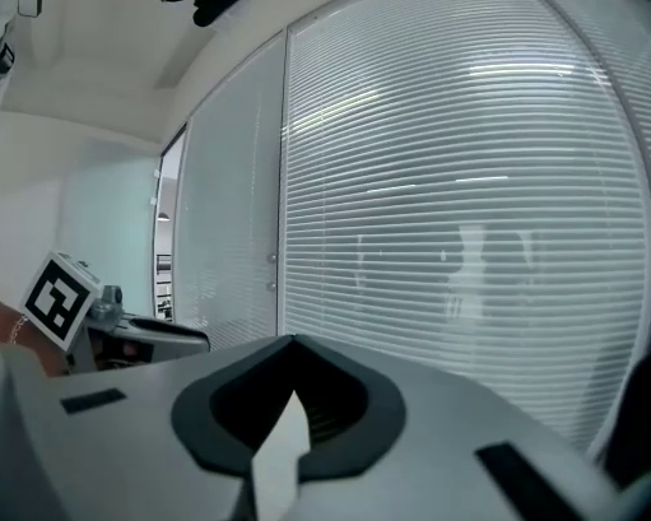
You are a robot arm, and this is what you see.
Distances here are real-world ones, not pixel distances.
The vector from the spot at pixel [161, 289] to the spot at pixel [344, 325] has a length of 253 centimeters.
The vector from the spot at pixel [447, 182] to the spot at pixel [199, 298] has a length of 126 centimeters.
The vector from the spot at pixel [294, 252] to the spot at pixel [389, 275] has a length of 30 centimeters.
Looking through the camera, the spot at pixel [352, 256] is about 52 centimeters away.
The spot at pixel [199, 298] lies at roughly 99 centimeters from the camera.
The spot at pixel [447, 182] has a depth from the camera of 39 centimeters.
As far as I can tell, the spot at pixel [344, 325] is 54 centimeters from the camera.
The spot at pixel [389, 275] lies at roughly 48 centimeters from the camera.
